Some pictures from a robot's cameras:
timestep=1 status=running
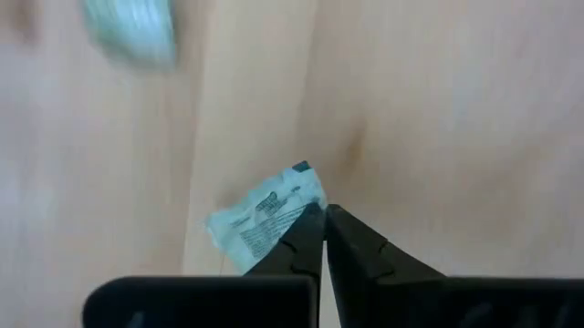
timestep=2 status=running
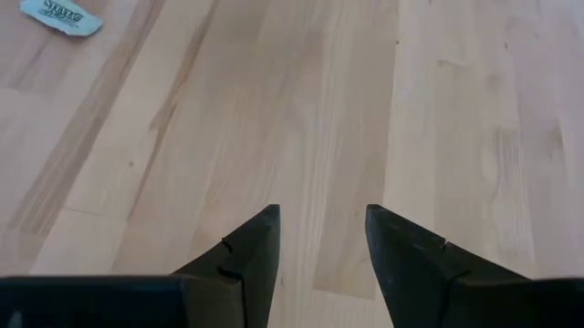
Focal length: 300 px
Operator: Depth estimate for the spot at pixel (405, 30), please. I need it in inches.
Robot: approx. 12.6 inches
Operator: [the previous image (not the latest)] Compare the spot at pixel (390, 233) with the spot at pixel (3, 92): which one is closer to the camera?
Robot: the spot at pixel (390, 233)
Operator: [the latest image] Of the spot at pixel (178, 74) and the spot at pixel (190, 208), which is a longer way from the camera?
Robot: the spot at pixel (178, 74)
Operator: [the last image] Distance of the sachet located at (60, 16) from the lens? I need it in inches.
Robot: approx. 9.9 inches
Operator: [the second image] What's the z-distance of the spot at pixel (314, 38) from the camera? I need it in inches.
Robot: approx. 11.6 inches
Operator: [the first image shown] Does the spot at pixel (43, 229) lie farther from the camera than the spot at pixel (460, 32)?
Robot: yes
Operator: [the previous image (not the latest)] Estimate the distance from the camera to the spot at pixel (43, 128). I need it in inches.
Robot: approx. 6.0 inches
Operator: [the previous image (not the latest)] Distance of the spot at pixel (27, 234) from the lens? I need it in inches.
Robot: approx. 6.5 inches
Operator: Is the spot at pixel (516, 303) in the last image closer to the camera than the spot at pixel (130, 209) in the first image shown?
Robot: yes
